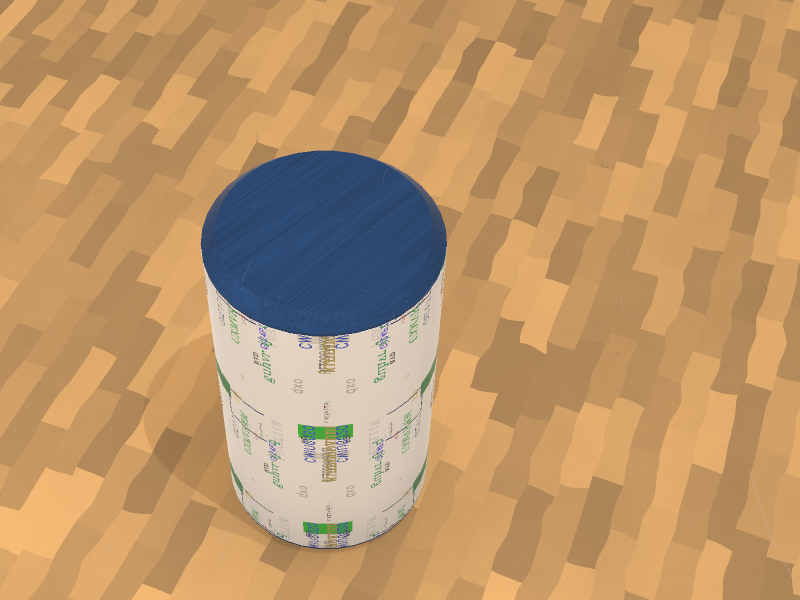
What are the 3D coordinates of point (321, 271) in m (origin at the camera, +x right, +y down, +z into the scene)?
(-0.020, -0.007, 0.325)

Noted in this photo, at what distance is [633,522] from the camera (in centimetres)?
42.0

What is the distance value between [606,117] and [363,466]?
239 mm

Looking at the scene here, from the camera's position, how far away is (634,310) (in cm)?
47.8

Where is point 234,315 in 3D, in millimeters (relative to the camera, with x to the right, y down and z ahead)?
(-43, 4, 325)

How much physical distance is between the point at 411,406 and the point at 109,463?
123 millimetres

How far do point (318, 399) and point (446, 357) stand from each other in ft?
0.418

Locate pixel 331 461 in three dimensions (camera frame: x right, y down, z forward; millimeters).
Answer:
(-20, 47, 364)

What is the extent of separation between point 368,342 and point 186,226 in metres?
0.194

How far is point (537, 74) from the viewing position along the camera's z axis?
0.562 m

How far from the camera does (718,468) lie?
0.435 metres

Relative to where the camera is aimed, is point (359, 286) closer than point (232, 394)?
Yes

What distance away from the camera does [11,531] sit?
410 millimetres

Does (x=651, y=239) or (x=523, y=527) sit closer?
(x=523, y=527)

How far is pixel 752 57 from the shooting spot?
57.4cm

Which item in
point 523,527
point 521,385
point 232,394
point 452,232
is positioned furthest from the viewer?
point 452,232

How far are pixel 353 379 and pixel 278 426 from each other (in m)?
0.033

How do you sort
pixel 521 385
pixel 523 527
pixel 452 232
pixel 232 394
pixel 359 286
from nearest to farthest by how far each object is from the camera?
pixel 359 286
pixel 232 394
pixel 523 527
pixel 521 385
pixel 452 232

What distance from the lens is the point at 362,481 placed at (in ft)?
1.236

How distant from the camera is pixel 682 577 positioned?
0.408 metres

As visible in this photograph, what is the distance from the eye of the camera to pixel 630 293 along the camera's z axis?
48.3 centimetres

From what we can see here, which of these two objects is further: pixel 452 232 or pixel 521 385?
pixel 452 232
